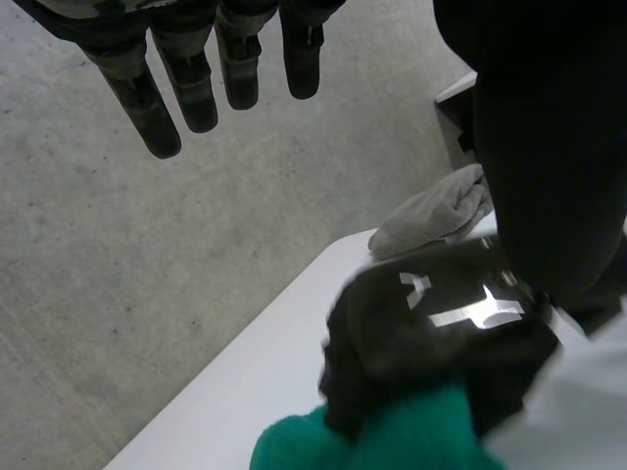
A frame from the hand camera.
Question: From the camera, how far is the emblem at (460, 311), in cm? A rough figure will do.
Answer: 20 cm

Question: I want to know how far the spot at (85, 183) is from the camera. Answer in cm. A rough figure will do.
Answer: 63 cm

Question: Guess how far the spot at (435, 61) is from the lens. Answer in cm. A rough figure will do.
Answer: 177 cm

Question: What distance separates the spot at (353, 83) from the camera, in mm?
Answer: 1245 mm

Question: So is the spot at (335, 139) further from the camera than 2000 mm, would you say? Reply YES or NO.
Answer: NO

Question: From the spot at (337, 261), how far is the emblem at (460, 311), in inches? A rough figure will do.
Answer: 26 in

